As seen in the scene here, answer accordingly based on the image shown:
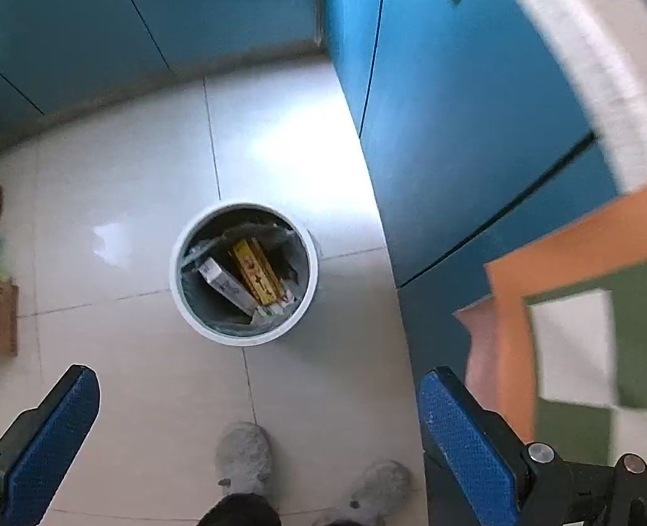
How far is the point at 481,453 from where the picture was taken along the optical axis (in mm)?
79

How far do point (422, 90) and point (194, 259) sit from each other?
1.495 feet

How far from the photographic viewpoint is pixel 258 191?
872 millimetres

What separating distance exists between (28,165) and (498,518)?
1.258 meters

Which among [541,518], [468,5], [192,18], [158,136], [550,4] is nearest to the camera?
[541,518]

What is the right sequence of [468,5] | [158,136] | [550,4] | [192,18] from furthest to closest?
[158,136], [192,18], [468,5], [550,4]

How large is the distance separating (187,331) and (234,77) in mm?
655

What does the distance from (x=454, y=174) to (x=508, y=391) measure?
0.211 meters

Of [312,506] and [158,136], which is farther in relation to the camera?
[158,136]

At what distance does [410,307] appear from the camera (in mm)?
681

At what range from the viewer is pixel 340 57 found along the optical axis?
0.758 metres

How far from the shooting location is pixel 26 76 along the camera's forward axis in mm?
673

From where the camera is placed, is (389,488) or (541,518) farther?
(389,488)

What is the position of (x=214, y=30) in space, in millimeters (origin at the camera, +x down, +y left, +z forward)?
(-549, 239, 780)

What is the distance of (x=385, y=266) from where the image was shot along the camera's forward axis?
841 mm

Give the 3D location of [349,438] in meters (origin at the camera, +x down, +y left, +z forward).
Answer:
(0.371, -0.065, 0.778)

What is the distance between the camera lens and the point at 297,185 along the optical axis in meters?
0.873

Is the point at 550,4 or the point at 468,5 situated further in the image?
the point at 468,5

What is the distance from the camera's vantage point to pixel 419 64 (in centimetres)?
36.5

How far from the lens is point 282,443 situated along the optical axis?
2.537 feet

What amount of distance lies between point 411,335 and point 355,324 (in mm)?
148

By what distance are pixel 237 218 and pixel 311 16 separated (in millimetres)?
556

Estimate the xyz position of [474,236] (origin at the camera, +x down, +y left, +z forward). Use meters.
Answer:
(-0.024, -0.144, 0.351)
